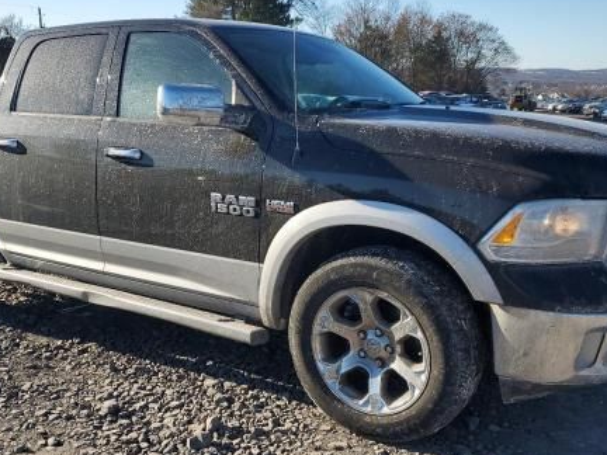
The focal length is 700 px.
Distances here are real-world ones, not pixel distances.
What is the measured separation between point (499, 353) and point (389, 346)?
0.47m

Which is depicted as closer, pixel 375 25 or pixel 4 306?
pixel 4 306

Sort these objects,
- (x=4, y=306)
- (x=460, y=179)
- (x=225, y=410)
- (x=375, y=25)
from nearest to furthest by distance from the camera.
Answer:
(x=460, y=179), (x=225, y=410), (x=4, y=306), (x=375, y=25)

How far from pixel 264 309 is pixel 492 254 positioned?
117 cm

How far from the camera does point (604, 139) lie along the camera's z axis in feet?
10.2

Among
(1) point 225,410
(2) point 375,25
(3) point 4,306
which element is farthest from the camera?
(2) point 375,25

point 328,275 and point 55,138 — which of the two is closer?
point 328,275

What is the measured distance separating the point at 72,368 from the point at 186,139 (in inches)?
60.3

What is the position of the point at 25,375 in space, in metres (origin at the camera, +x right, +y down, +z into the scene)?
(-1.58, 0.85, 3.89)

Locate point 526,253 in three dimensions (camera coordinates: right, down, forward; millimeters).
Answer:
(894, 105, 2835)

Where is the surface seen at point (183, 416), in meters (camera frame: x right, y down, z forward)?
(-0.60, 0.94, 3.42)

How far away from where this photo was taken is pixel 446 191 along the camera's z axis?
115 inches

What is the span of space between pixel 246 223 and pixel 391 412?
1.12 metres

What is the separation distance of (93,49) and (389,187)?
2168mm

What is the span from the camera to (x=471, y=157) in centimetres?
292

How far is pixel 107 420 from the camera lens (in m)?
3.36

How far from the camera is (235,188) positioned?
11.2 feet

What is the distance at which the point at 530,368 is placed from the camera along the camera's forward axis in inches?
115

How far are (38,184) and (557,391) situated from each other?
3080 millimetres

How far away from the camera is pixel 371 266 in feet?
10.1

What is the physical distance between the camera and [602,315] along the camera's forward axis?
9.26 ft

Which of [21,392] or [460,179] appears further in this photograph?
[21,392]

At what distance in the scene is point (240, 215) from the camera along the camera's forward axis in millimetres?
3410
